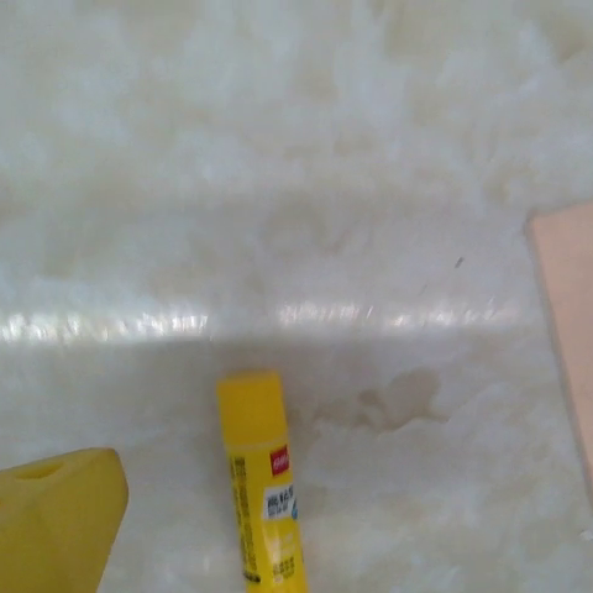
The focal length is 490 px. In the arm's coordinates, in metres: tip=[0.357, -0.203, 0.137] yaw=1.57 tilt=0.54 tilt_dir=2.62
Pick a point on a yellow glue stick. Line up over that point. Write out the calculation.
Yellow glue stick: pixel (250, 398)
Spot straight below the gripper: (286, 380)
Error right in the image ≈ -0.017 m
Error up in the image ≈ -0.003 m
Image right, in the arm's axes = (cos(yaw), sin(yaw)) = (cos(1.57), sin(1.57)) = (0.001, 1.000)
Image up, in the arm's axes = (-sin(yaw), cos(yaw)) = (-1.000, 0.001)
Move = error right · image right + error up · image up = -0.017 · (0.001, 1.000) + (-0.003) · (-1.000, 0.001) = (0.003, -0.017) m
Target = tip + move = (0.357, -0.203) + (0.003, -0.017) = (0.360, -0.220) m
Length of the move = √(0.003² + (-0.017)²) = 0.017 m
Lined up before the move (within 0.02 m)? 0.017 < 0.02, so yes
